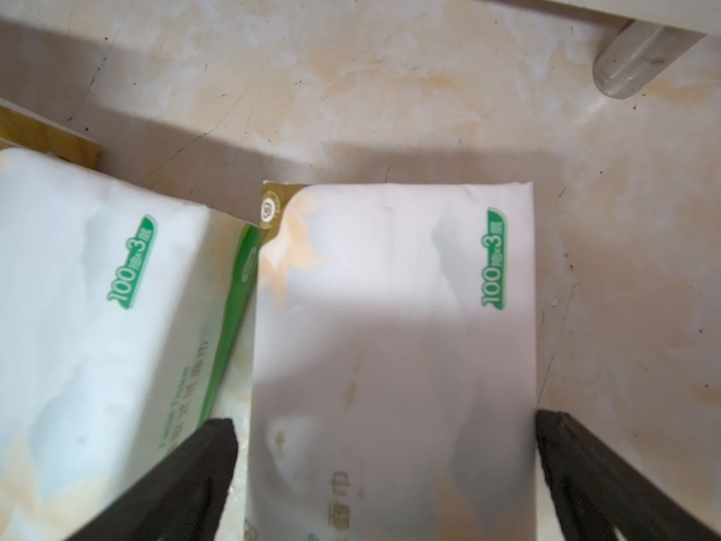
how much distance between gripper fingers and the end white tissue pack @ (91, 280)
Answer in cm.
10.3 centimetres
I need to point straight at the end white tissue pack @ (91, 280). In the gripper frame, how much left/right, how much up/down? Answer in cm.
left by 9.4 centimetres, then up by 3.4 centimetres
